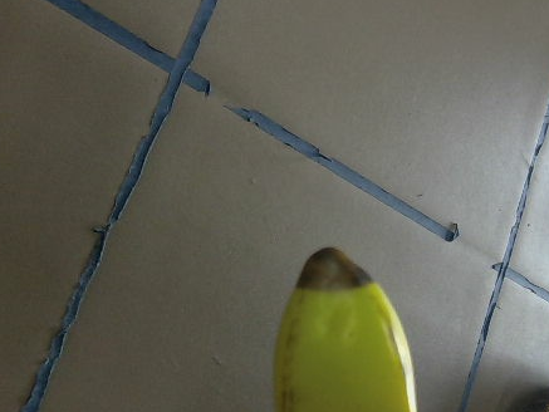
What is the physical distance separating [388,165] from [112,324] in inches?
9.98

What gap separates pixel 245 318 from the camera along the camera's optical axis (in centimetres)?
41.3

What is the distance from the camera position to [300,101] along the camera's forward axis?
429 millimetres

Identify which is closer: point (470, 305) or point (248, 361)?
point (248, 361)

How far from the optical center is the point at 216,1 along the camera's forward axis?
38.4 cm

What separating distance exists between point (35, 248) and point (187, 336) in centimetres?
11.3

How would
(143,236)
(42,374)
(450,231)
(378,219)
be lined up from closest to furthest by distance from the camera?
1. (42,374)
2. (143,236)
3. (378,219)
4. (450,231)

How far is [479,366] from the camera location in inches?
22.48

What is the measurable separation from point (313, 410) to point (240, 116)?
0.952 ft

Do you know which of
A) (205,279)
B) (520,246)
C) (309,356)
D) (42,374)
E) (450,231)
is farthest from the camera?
(520,246)

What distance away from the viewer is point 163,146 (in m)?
0.37

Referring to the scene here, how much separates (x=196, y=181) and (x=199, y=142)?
2.6cm

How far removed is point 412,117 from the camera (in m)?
0.50

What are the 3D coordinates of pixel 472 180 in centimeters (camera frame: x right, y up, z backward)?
(18.9, 2.5, -54.9)

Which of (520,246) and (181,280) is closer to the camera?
(181,280)

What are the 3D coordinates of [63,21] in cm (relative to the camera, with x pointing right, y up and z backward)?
(-11.8, 10.3, -33.2)

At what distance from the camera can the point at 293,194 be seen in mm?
430

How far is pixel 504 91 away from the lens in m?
0.57

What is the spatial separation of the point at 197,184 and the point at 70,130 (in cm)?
8.6

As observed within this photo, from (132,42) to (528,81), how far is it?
420mm

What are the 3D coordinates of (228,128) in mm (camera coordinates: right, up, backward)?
(-31, 52, -396)

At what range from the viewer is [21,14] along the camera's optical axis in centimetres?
32.0

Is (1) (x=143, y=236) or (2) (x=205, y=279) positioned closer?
(1) (x=143, y=236)
